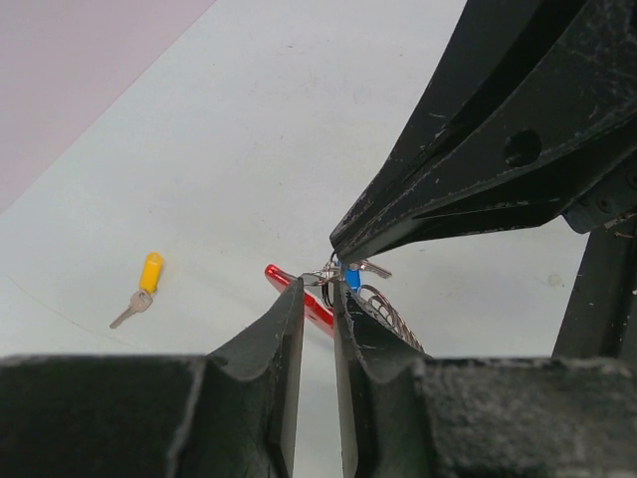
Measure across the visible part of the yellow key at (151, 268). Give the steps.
Real size ≈ 4.4 cm
Opposite edges: (146, 291), (156, 253)
Apparent size = √((156 − 146)² + (291 − 253)²) = 39 px
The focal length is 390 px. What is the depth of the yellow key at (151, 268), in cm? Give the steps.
Depth = focal length × real size / apparent size = 390 × 4.4 / 39 = 44.0 cm
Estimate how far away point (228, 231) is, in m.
0.457
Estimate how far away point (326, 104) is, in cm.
53.4
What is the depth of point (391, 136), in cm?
47.8
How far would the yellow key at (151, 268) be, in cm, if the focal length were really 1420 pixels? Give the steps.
Depth = focal length × real size / apparent size = 1420 × 4.4 / 39 = 160.2 cm
